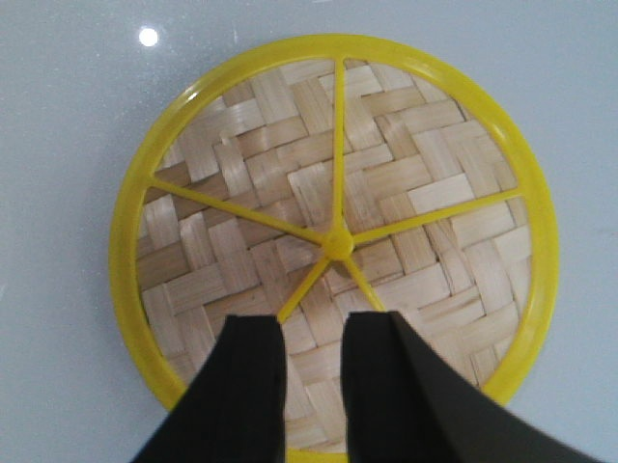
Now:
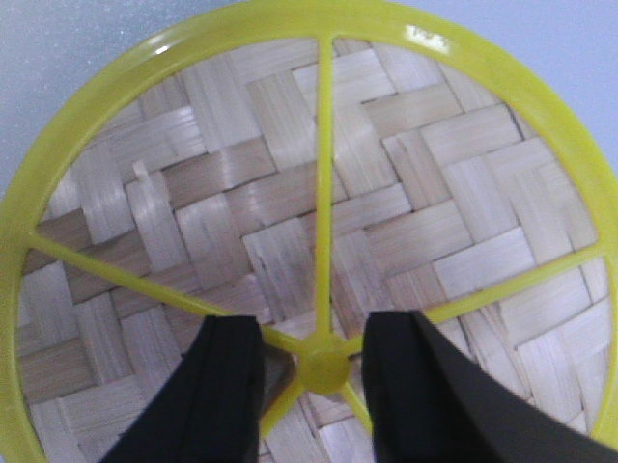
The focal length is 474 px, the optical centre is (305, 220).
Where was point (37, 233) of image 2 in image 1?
[155, 177]
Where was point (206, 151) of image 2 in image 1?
[264, 125]
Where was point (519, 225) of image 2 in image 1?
[463, 172]
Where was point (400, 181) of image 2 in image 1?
[386, 142]
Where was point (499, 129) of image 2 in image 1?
[450, 114]
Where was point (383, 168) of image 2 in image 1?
[375, 134]
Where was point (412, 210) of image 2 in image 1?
[394, 159]
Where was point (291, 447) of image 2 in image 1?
[317, 307]
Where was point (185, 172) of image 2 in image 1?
[251, 137]
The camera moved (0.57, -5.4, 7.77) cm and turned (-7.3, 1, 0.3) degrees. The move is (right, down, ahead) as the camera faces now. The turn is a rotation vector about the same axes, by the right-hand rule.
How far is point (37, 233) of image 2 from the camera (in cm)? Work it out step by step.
In image 1: (155, 177)
Lens distortion: small
Without the rotation = (155, 177) rotated by (7.3, -1, -0.3) degrees = (142, 115)
Parallax in y = 115 - 233 = -118 px
Pixels from centre = 115 - 220 = -105 px
Depth = (focal length * move down - pixels from centre * move ahead) / parallax = (474 * (-5.4) - (-105) * 7.77) / (-118) = (-2559.6 - (-815.85)) / (-118) = -1743.75 / (-118) = 14.8 cm
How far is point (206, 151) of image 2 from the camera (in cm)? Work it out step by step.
In image 1: (264, 125)
Lens distortion: small
Without the rotation = (264, 125) rotated by (7.3, -1, -0.3) degrees = (253, 60)
Parallax in y = 60 - 151 = -91 px
Pixels from centre = 60 - 220 = -160 px
Depth = (focal length * move down - pixels from centre * move ahead) / parallax = (474 * (-5.4) - (-160) * 7.77) / (-91) = (-2559.6 - (-1243.2)) / (-91) = -1316.4 / (-91) = 14.5 cm
